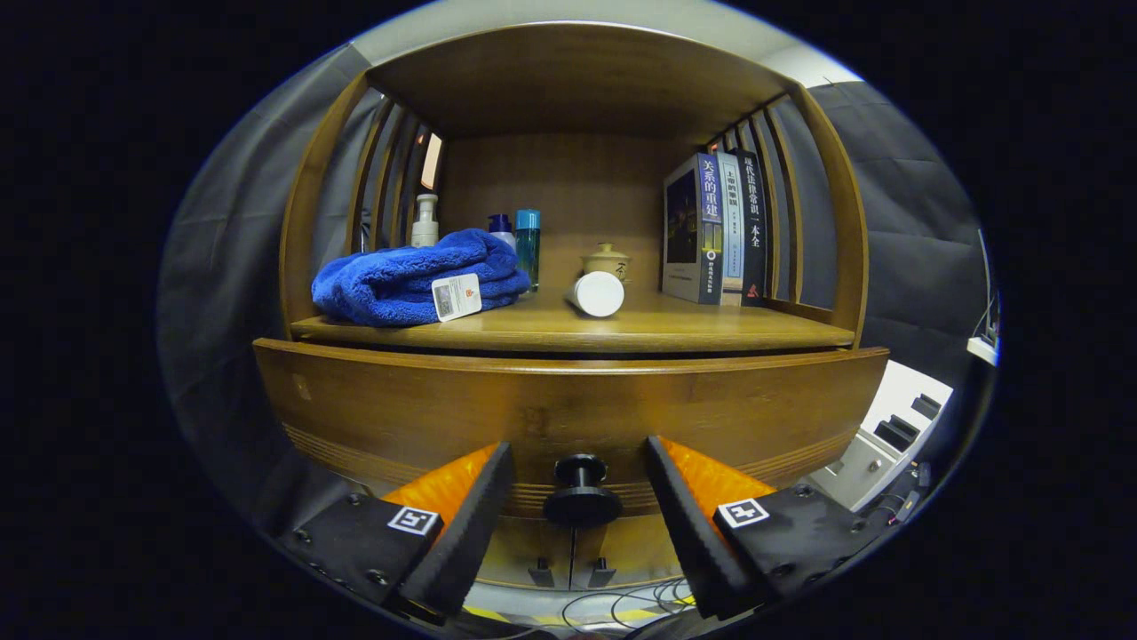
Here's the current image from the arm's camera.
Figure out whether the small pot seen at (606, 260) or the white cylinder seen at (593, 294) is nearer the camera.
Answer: the white cylinder
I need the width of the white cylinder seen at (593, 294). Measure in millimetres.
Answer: 42mm
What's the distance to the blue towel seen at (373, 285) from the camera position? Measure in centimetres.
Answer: 16cm
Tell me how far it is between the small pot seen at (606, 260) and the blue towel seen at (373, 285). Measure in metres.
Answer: 0.35m
